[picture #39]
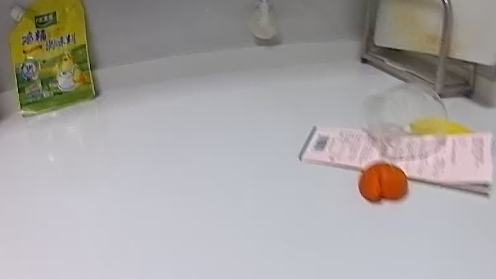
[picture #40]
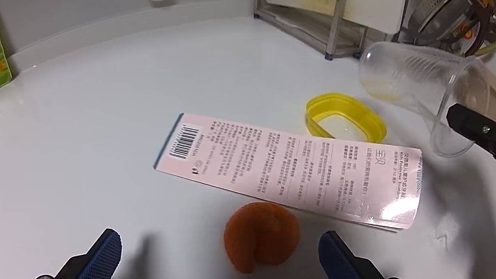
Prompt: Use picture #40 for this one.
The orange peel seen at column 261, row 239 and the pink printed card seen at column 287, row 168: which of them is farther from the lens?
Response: the pink printed card

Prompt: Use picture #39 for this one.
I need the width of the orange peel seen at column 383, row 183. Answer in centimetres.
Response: ~4.3 centimeters

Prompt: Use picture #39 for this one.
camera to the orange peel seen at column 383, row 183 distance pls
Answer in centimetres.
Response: ~32.0 centimeters

